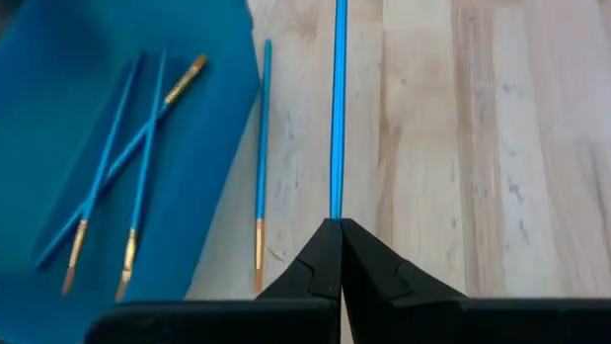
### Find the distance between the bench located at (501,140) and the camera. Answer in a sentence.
Relative to the camera, the bench located at (501,140) sits at a depth of 190 mm.

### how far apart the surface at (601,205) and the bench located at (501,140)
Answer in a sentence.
The segment joining the surface at (601,205) and the bench located at (501,140) has a length of 60 mm.

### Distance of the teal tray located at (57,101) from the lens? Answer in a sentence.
The distance from the camera to the teal tray located at (57,101) comes out to 203 mm.

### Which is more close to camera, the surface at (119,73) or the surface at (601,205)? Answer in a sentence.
In this photo, of the surface at (119,73) and the surface at (601,205), the one closer to the camera is the surface at (601,205).

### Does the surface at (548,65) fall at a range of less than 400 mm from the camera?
Yes.

